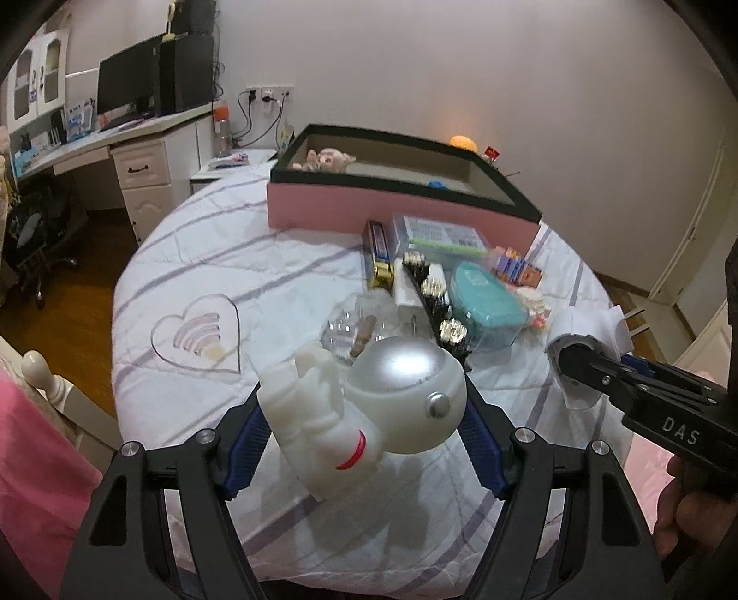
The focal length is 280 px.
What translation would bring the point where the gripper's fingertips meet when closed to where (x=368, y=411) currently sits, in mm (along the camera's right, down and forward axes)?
(2, -5, -55)

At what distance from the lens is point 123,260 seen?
1160 mm

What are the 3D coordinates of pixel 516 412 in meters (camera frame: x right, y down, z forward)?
(0.096, 0.068, 0.150)

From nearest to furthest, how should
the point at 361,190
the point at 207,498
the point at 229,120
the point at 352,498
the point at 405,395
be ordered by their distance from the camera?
the point at 207,498
the point at 405,395
the point at 352,498
the point at 361,190
the point at 229,120

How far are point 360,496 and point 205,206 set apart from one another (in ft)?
1.004

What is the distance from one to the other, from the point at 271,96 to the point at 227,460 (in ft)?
4.854

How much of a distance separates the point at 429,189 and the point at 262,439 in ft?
0.758

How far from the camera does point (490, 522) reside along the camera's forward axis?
10.2 cm

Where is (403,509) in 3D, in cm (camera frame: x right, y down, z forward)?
(1.9, 9.6, 10.7)

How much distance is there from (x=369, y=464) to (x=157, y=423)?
0.410 feet

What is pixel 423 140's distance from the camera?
1.312 ft

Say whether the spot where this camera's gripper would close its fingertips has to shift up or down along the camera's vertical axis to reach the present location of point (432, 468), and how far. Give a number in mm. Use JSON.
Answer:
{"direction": "down", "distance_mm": 48}

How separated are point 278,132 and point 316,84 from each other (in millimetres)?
308

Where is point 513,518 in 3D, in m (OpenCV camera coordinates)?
(0.031, 0.045, 0.040)

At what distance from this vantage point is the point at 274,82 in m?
0.998

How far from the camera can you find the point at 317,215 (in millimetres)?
249

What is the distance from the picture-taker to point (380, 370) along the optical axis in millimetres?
85

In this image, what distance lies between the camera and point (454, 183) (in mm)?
413

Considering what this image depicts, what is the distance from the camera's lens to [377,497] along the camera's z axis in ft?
0.362

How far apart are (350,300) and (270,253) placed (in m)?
0.081

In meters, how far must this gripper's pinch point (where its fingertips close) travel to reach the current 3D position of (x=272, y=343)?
0.063

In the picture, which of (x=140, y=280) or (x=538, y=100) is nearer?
(x=140, y=280)

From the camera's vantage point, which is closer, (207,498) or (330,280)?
(207,498)

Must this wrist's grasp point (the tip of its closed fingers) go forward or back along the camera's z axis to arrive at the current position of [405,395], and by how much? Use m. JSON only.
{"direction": "back", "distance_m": 0.053}

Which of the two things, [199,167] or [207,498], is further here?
[199,167]

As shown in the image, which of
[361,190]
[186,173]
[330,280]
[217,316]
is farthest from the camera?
[186,173]

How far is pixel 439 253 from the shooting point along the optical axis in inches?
8.46
